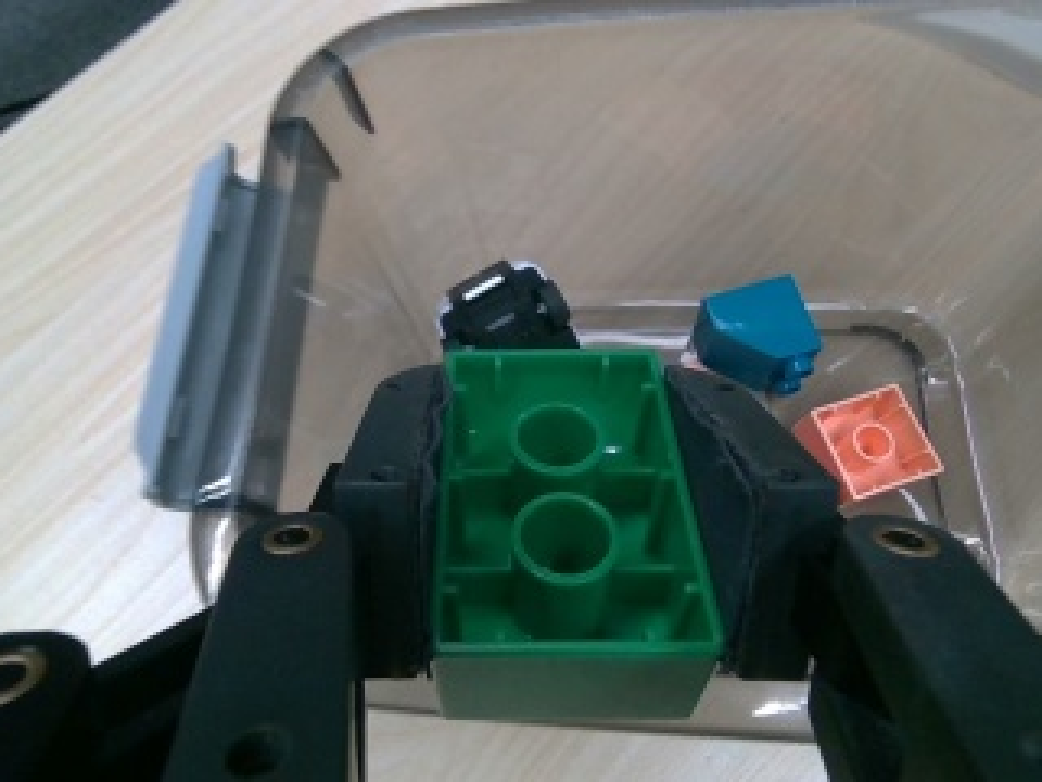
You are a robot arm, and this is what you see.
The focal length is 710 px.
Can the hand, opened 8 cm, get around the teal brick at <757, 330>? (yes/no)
Yes
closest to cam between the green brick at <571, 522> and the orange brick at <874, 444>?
The green brick
